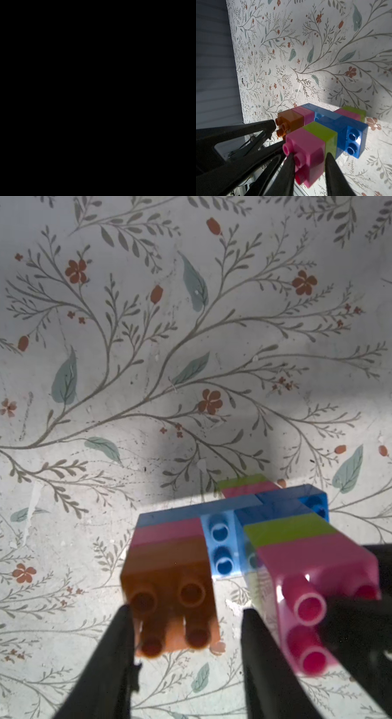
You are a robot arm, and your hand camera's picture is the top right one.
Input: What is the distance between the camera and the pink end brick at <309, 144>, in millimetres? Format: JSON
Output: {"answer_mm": 89}
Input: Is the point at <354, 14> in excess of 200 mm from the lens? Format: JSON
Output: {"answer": false}
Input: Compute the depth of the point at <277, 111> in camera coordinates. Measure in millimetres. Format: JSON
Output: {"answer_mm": 369}
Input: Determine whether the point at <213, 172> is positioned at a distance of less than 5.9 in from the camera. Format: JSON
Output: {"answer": true}
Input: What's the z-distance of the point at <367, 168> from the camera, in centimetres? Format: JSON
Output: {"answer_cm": 15.6}
